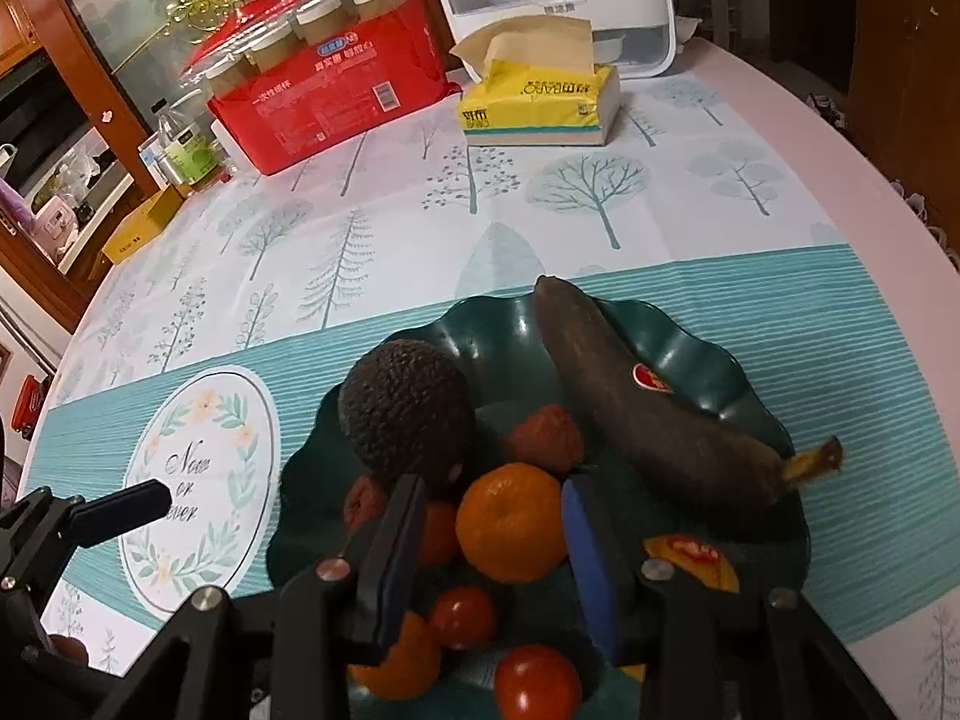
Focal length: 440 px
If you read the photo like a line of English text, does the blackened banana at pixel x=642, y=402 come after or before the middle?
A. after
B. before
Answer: A.
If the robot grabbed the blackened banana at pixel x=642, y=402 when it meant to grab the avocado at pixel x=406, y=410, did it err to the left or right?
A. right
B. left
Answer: A.
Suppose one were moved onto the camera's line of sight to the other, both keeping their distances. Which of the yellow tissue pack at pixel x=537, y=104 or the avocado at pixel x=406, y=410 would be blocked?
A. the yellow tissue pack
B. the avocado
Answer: A.
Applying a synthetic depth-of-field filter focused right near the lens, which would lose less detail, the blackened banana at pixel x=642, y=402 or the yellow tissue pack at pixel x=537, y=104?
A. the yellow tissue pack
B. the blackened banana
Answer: B.
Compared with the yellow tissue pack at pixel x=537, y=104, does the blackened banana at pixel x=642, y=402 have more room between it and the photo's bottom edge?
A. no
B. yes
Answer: A.
